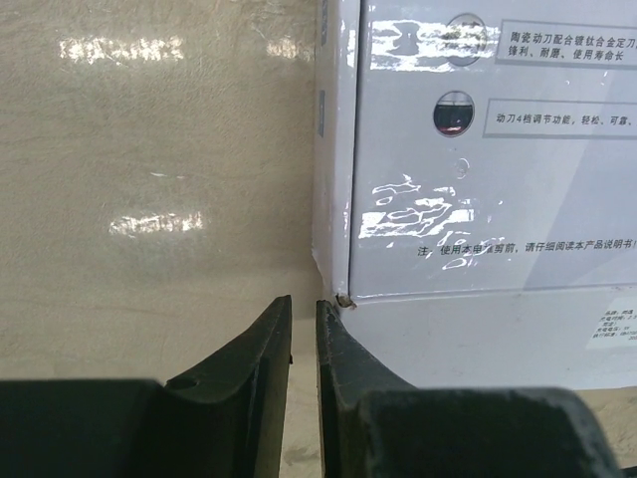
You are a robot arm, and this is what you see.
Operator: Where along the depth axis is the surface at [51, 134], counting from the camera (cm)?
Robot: ~15.8 cm
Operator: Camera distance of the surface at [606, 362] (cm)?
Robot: ~17.5 cm
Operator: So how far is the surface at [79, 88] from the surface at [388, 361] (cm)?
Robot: ~16.5 cm
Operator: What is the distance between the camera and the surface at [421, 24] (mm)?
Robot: ~108 mm
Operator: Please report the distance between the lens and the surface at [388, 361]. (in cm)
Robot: ~15.4 cm
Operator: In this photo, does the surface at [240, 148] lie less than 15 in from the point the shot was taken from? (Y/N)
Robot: Y
